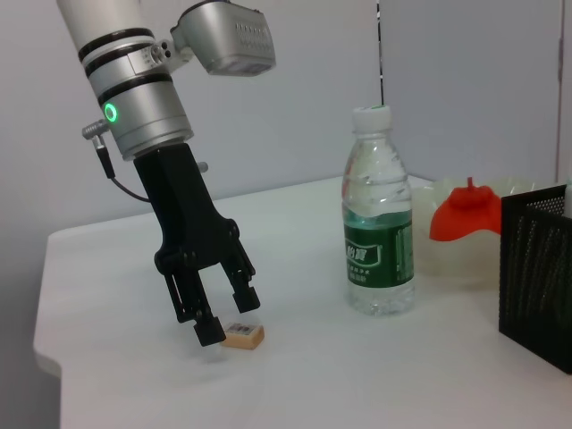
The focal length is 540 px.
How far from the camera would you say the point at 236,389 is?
15.37 inches

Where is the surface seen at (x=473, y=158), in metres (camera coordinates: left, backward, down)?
(-0.265, -0.795, -0.084)

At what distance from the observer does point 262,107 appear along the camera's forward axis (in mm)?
931

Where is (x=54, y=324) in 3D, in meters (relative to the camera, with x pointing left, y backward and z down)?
(0.229, -0.527, 0.105)

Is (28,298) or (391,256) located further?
(28,298)

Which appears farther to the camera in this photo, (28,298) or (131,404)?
(28,298)

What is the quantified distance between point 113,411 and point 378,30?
79.8cm

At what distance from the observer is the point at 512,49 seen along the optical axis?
0.684m

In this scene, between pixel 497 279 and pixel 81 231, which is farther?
pixel 81 231

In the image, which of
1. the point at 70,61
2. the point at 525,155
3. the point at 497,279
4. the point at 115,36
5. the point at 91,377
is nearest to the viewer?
the point at 115,36

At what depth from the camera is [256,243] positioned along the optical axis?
2.272 ft

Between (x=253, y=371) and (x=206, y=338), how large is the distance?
4.6 centimetres

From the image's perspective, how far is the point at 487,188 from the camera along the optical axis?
565 millimetres

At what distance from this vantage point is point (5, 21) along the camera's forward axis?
0.773 meters

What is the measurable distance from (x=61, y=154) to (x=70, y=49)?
15.7 cm

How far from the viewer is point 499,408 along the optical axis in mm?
342

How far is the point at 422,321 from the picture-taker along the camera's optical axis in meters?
0.457

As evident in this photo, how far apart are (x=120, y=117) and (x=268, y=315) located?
0.735 ft

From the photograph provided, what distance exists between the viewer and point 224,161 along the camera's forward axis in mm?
932

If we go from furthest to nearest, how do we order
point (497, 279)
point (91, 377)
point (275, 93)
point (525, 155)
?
point (275, 93) > point (525, 155) > point (497, 279) > point (91, 377)

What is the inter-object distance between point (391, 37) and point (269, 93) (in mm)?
231

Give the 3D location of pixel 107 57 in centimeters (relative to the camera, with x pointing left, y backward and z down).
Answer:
(12.2, -36.1, -10.5)

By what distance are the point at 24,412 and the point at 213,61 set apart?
2.641ft
